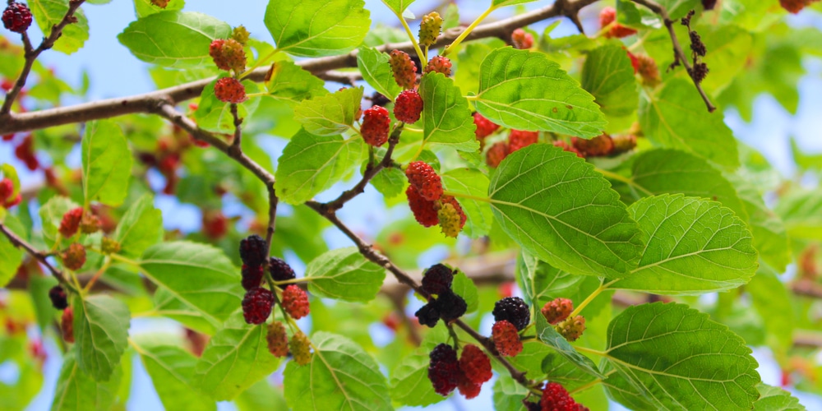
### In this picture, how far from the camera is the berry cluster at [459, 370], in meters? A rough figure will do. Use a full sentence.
The distance between the lens and the berry cluster at [459, 370] is 0.41 meters.

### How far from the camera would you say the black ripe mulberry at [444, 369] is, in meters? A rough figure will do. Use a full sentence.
Measured from the camera, the black ripe mulberry at [444, 369] is 0.41 meters away.

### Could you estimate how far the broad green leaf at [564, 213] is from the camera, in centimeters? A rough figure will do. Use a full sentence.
Along the camera's viewing axis, the broad green leaf at [564, 213] is 37 centimeters out.

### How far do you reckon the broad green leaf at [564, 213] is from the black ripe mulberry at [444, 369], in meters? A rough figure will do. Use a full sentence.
Going straight from the broad green leaf at [564, 213] to the black ripe mulberry at [444, 369] covers 0.09 meters.

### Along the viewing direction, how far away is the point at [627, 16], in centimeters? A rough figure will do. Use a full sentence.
From the viewpoint of this photo, the point at [627, 16] is 49 centimeters away.

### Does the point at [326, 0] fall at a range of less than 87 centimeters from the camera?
Yes

